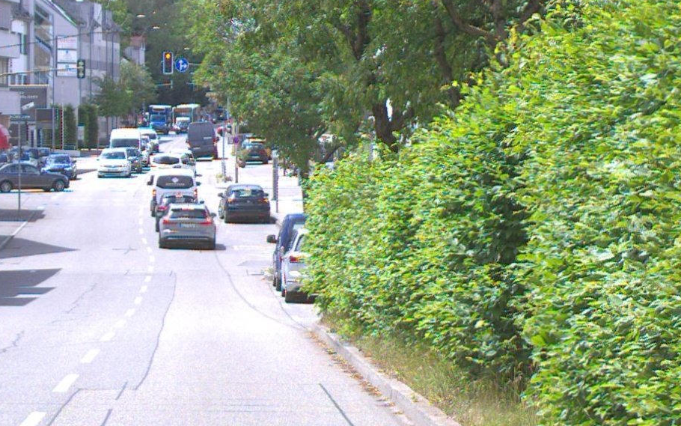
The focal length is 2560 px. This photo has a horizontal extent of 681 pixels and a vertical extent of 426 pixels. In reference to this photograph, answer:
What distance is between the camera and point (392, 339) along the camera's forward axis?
29.8 metres

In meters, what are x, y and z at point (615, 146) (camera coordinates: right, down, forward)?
(1.25, -0.30, 11.66)

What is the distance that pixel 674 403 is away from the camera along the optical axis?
374 inches

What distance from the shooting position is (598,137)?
451 inches

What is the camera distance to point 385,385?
25.5m

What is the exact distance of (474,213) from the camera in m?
19.4

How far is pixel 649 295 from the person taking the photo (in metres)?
10.0

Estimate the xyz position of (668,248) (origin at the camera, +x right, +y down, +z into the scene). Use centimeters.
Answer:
(126, 14, 993)

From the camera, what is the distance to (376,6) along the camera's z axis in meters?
29.7

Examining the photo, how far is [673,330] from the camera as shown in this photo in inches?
375

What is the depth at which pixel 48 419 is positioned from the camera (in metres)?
20.2

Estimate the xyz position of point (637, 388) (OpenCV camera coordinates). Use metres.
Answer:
(1.28, 0.75, 11.09)
